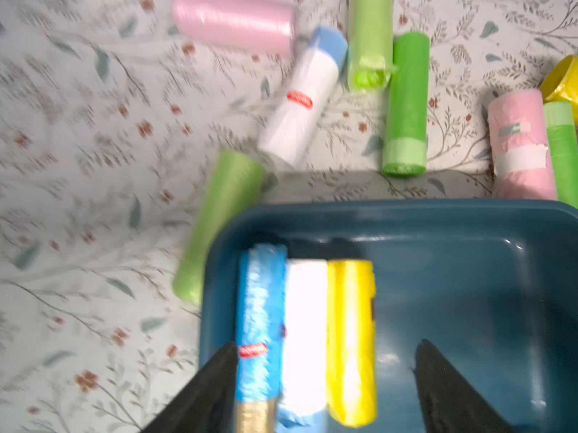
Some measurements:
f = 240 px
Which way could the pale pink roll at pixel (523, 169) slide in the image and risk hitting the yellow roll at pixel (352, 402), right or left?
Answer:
left
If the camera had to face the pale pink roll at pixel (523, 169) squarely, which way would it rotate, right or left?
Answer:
right
